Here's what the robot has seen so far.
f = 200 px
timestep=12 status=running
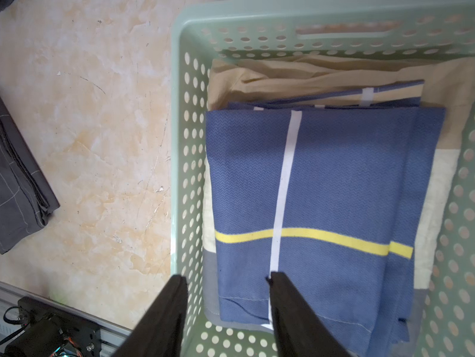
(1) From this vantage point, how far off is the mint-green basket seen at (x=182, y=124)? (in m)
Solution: 0.172 m
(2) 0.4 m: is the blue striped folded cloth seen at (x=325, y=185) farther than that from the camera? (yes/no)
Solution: no
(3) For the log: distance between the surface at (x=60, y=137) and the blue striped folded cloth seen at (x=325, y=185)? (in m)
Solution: 0.382 m
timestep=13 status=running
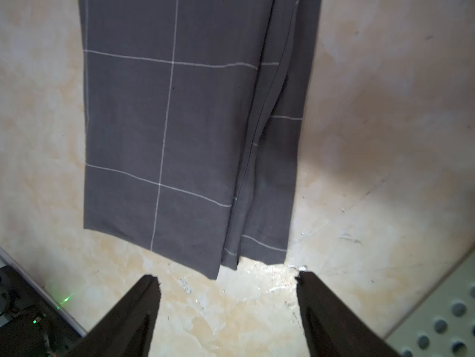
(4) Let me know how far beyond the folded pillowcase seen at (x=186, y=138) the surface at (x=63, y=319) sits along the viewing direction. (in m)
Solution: 0.089 m
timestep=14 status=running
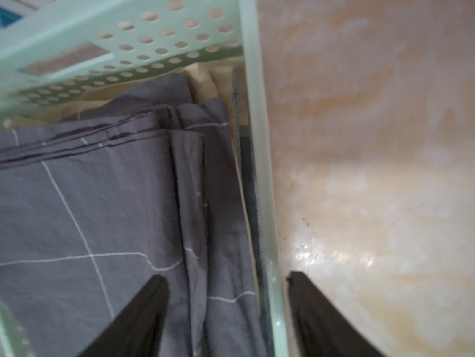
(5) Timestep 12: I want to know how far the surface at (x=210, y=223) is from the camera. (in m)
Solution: 0.207 m
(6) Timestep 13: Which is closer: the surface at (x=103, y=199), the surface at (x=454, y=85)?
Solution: the surface at (x=454, y=85)
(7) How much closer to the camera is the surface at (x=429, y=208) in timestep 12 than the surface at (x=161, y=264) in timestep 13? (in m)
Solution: 0.039 m
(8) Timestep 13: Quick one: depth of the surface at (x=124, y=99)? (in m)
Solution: 0.175 m
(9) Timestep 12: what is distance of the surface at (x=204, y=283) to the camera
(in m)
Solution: 0.229 m
